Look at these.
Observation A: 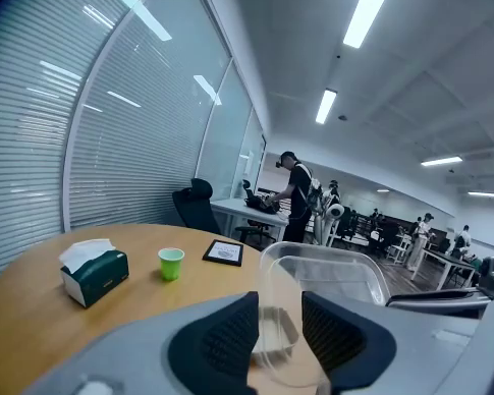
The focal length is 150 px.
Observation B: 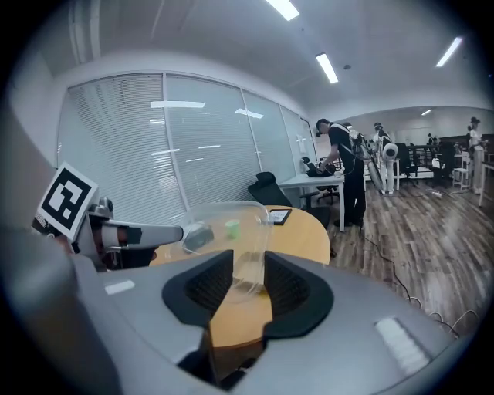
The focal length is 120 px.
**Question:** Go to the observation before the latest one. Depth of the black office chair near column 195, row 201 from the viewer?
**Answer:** 1.31 m

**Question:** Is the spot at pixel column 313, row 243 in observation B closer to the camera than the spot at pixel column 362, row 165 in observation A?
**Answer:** Yes

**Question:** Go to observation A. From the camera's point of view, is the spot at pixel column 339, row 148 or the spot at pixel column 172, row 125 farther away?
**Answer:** The spot at pixel column 339, row 148

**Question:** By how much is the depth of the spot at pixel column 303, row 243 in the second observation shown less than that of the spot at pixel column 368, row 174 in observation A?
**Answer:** 3.23 m

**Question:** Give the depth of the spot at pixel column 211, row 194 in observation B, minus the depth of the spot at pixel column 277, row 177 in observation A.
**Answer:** -3.61 m

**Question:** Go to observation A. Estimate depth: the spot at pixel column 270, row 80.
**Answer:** 2.77 m

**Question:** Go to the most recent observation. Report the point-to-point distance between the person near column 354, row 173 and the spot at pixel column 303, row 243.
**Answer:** 1.38 m

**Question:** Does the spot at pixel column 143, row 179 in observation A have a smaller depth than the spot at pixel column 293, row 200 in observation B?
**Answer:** Yes

